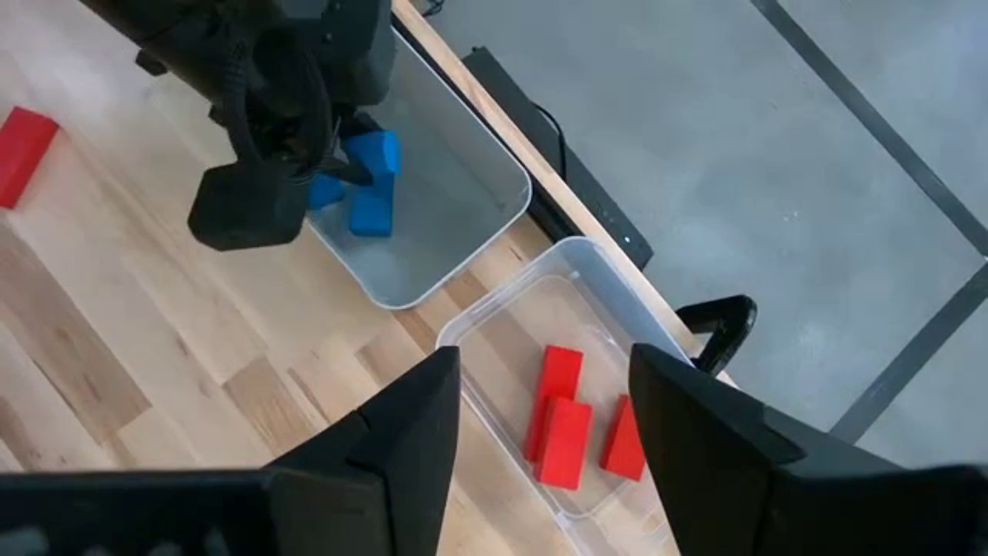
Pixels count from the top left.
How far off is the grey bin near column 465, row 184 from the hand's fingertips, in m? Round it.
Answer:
Approximately 0.33 m
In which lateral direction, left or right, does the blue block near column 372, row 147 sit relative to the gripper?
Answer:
Left
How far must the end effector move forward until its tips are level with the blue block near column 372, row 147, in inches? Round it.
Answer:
Approximately 12 in
